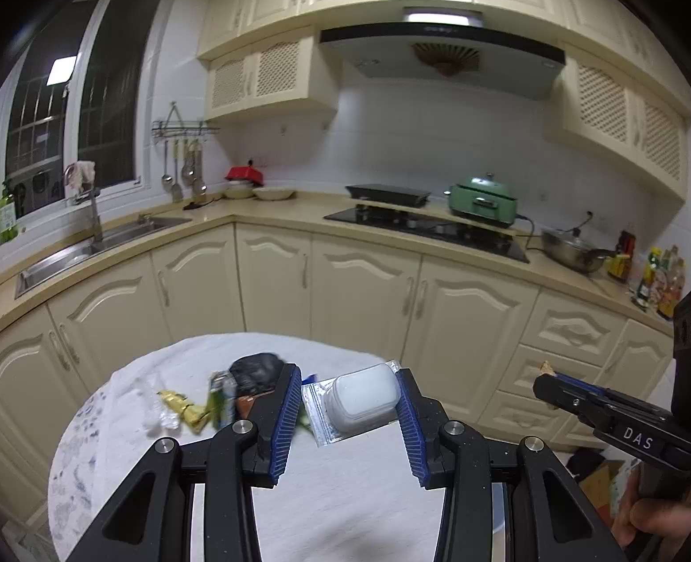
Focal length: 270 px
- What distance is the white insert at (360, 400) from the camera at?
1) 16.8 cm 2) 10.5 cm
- 2
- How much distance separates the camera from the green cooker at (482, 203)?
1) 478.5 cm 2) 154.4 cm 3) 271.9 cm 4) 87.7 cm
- 4
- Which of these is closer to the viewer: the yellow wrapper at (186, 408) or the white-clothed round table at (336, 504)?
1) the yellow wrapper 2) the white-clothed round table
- 2
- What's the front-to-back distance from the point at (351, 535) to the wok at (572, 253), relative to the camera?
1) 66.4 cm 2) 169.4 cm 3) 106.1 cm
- 1
